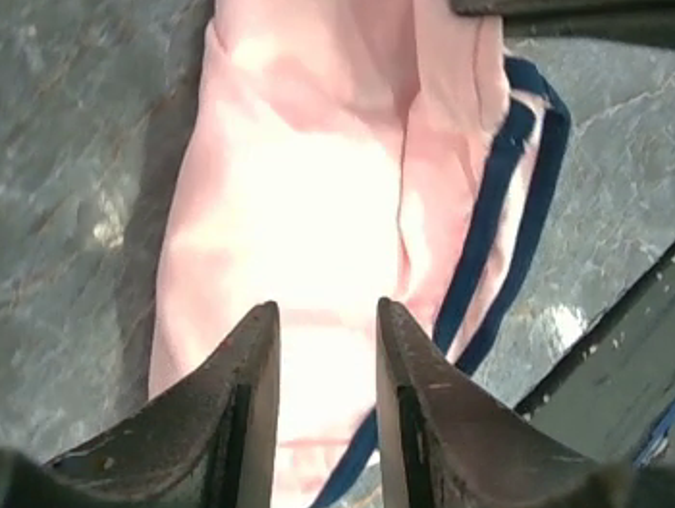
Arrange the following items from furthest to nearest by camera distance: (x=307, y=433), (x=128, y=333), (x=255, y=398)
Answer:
(x=307, y=433) → (x=128, y=333) → (x=255, y=398)

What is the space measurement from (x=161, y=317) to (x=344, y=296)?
0.055 meters

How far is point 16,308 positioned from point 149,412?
0.095m

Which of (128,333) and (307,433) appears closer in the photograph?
(128,333)

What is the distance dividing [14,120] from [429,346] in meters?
0.110

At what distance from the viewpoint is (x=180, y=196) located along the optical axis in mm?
188

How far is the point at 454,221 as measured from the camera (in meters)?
0.231

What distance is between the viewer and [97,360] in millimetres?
185

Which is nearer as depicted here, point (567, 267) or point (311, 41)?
point (311, 41)

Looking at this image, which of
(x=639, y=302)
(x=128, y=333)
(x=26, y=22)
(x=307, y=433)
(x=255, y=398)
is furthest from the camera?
(x=639, y=302)

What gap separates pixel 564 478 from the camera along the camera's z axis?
6.9 centimetres

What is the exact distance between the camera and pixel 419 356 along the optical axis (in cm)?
11.4

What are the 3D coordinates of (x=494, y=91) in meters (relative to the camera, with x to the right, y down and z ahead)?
(0.039, -0.040, 0.185)

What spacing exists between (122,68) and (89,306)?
2.29 inches

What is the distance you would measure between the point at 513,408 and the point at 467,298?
0.064m

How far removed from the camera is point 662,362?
0.334 m

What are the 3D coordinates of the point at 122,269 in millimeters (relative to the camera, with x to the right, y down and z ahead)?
(-53, 4, 187)

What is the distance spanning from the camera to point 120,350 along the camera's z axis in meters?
0.188

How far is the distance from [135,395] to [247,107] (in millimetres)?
78

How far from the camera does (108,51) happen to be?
7.10 inches

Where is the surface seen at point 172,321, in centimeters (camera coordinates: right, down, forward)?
(-4.1, 1.7, 18.7)

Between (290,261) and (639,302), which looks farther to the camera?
(639,302)

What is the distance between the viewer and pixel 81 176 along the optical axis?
0.179 metres
